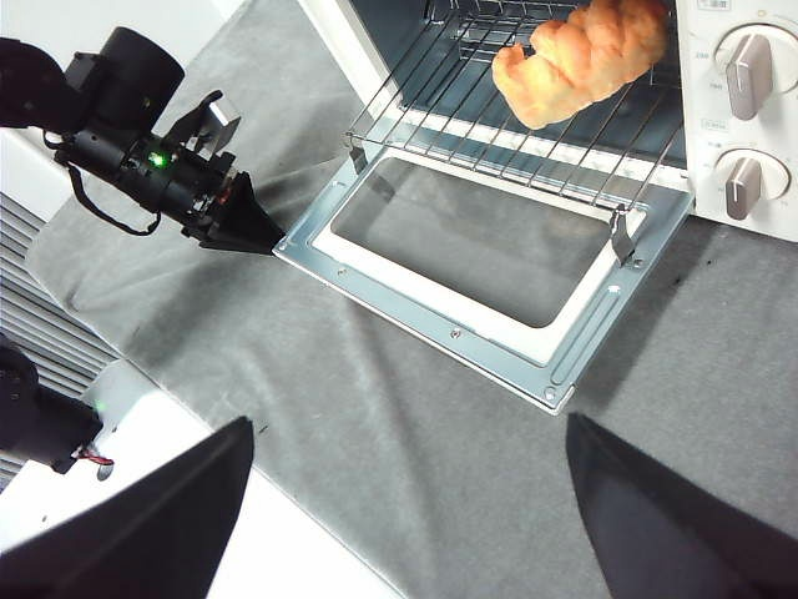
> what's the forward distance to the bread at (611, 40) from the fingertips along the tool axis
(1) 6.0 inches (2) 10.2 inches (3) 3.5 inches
2
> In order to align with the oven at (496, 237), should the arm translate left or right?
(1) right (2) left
1
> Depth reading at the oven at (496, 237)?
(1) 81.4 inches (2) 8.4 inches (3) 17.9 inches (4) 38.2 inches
3
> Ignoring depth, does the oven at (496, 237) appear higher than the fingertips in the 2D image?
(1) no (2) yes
2
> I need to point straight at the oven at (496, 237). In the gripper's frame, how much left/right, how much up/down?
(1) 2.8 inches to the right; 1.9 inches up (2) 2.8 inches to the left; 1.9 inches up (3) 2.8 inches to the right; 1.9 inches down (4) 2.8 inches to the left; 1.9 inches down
3
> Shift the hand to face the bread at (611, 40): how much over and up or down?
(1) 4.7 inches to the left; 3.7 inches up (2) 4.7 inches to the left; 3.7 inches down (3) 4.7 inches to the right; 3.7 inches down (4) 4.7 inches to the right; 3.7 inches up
4
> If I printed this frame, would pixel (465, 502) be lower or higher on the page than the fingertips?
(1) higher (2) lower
2
